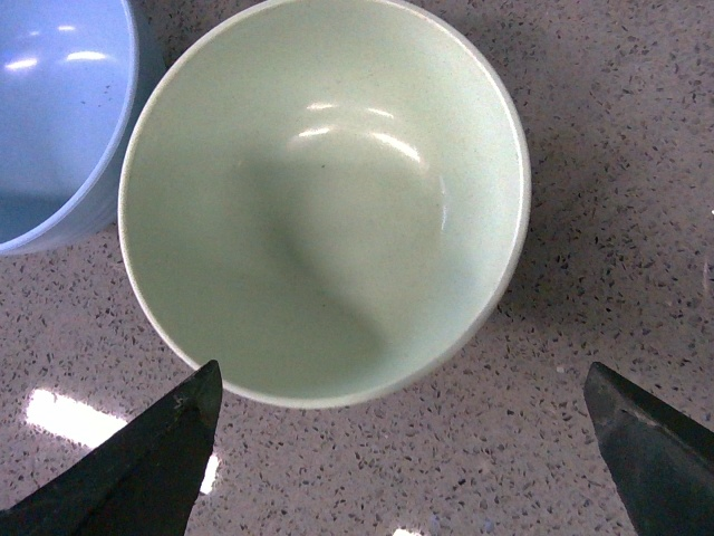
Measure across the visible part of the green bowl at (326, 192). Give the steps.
Real size ≈ 13.3 cm
Opposite edges: (119, 203), (529, 203)
Size in pixels = 529 - 119 = 410 px
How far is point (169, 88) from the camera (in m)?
0.151
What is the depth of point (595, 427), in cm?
9.7
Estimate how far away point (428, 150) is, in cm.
18.2
